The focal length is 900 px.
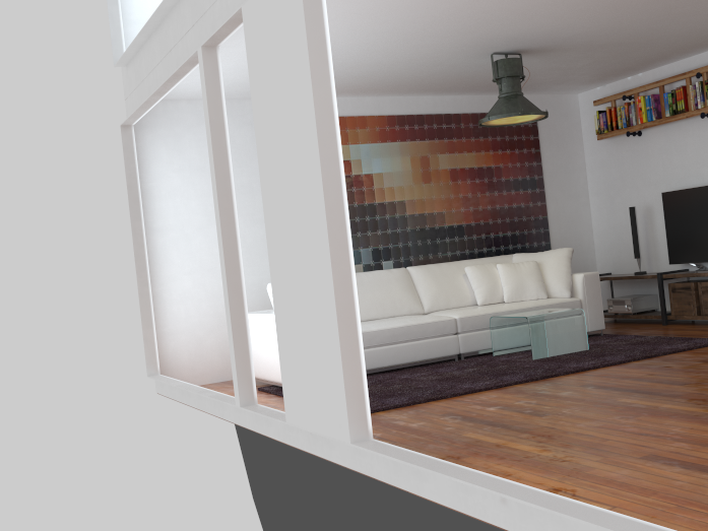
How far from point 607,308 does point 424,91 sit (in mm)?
3165

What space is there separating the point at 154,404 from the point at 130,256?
4.98 ft

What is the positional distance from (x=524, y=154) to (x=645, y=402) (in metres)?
5.05

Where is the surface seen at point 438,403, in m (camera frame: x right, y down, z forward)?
(0.52, 0.85, 5.56)

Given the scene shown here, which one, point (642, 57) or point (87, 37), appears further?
point (87, 37)

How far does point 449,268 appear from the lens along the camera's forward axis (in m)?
8.20

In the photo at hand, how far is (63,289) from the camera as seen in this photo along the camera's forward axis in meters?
8.85

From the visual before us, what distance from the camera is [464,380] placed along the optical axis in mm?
6273

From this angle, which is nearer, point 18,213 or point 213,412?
point 213,412

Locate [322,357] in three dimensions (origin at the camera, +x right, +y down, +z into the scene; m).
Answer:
(-0.14, 0.41, 4.01)

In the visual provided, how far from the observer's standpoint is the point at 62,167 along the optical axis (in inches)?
354

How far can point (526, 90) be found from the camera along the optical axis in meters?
9.28

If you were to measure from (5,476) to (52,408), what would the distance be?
765 mm

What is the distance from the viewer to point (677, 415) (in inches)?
172

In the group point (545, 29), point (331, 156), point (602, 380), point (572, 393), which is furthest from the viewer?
point (545, 29)

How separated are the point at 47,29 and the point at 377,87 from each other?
3.21 meters

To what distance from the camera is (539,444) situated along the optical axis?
4.12 m

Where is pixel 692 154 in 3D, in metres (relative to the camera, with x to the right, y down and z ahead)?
(3.22, -1.05, 8.38)

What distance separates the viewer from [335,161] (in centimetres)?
384

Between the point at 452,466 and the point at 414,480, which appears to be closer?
the point at 452,466

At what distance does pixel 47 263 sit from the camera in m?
8.80

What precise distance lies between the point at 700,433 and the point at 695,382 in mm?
1364

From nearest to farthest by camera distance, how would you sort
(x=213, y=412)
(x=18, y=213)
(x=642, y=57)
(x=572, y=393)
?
(x=572, y=393) < (x=213, y=412) < (x=642, y=57) < (x=18, y=213)
